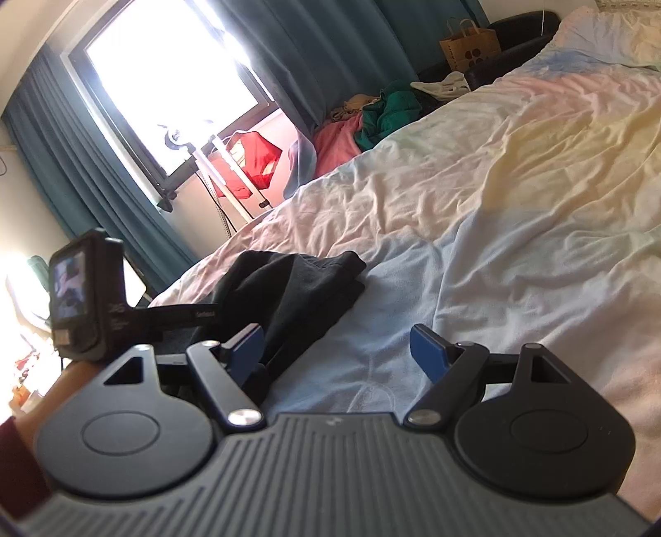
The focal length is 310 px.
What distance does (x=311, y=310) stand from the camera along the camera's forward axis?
341 millimetres

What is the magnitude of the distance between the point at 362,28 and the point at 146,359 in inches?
70.58

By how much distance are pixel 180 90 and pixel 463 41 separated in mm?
1657

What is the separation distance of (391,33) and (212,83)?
1085mm

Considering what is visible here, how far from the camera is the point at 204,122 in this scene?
1.23 m

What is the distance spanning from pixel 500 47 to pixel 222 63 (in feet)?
5.19

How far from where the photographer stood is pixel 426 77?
56.72 inches

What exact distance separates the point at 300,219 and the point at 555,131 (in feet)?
1.64

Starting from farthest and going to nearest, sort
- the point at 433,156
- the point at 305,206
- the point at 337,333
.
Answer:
the point at 305,206 > the point at 433,156 > the point at 337,333

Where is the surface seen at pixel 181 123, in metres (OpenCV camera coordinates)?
(-0.640, -0.550, 1.073)

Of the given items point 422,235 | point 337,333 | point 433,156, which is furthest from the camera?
point 433,156

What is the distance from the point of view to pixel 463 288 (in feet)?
0.87

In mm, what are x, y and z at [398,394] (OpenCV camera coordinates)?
(49, 110, 225)

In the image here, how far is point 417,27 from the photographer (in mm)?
1341

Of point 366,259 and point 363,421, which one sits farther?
point 366,259

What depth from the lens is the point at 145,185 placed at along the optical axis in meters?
1.66

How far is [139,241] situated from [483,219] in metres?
1.95

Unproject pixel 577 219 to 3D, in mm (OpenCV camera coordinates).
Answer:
(252, -39, 250)

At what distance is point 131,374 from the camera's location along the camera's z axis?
0.07m

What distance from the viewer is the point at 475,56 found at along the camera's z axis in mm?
1226

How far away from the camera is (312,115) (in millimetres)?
1384

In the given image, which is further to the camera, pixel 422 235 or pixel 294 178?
pixel 294 178
